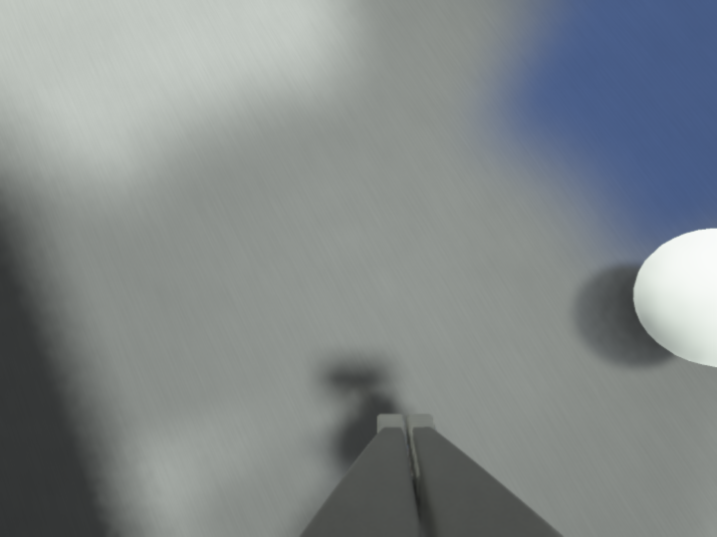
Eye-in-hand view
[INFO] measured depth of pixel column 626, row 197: 0.220 m
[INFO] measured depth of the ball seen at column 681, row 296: 0.164 m
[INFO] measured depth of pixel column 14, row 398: 0.194 m
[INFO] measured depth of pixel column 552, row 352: 0.201 m
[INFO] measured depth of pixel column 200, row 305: 0.205 m
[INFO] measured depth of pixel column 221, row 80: 0.235 m
